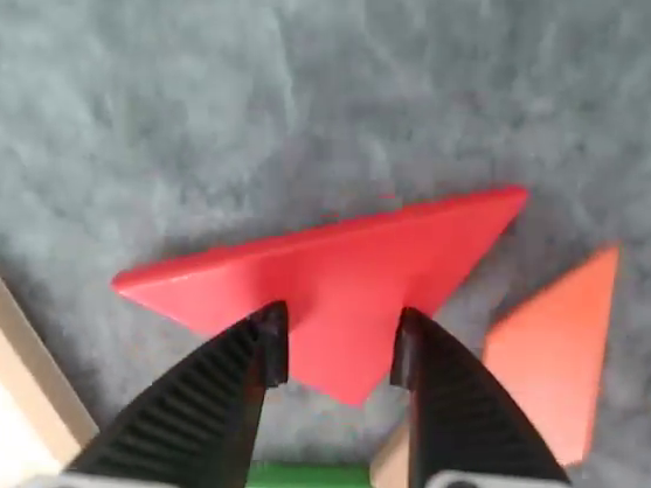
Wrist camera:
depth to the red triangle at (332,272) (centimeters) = 11.9
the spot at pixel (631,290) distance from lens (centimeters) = 12.1
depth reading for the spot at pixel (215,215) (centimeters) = 11.8
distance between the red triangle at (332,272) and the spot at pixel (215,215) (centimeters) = 2.9
